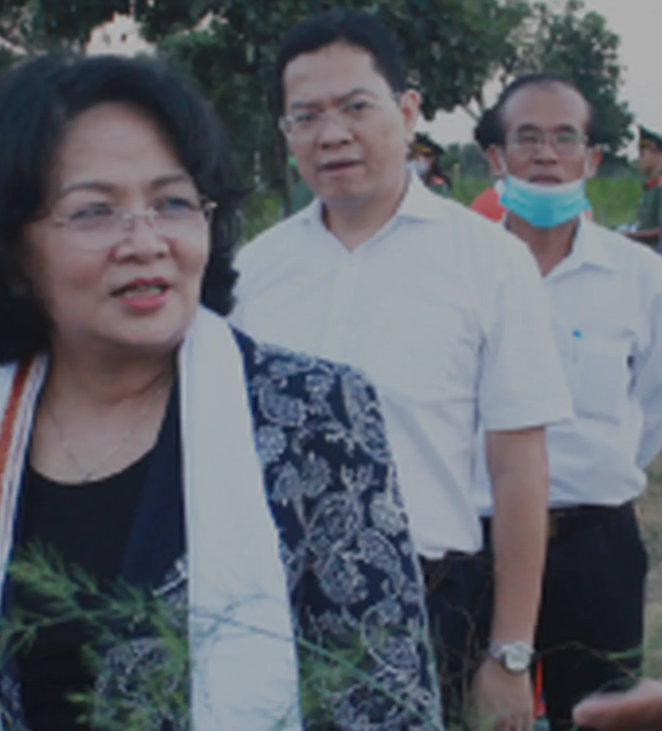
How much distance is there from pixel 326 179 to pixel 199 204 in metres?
0.83

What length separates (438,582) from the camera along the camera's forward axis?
262cm

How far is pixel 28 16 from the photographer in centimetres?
1336

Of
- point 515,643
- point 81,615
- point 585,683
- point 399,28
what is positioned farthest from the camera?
point 399,28

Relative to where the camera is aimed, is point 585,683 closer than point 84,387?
No

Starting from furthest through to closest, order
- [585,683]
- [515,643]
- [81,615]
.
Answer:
[585,683]
[515,643]
[81,615]

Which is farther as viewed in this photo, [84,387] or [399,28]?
[399,28]

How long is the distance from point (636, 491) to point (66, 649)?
1843 mm

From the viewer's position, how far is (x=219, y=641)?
5.43ft

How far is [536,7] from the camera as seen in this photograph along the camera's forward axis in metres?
62.2

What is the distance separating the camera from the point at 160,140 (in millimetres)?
2026

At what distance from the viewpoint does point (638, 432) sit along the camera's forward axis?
3388 millimetres

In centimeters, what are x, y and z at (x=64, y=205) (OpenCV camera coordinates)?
(-39, -24, 197)

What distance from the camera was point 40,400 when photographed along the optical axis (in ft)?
7.07

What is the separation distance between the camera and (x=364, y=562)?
185 cm

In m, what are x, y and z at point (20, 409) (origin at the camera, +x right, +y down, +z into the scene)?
(-0.48, 0.07, 2.08)

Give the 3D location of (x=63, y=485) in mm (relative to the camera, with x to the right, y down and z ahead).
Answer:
(-403, 181, 2008)

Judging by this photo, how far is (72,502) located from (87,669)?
259 mm

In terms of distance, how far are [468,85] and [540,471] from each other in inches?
353

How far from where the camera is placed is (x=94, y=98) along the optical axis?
2.02 metres

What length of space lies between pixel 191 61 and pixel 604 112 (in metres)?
57.3

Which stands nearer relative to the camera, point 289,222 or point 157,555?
point 157,555

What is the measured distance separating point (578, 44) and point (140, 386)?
73.0 m
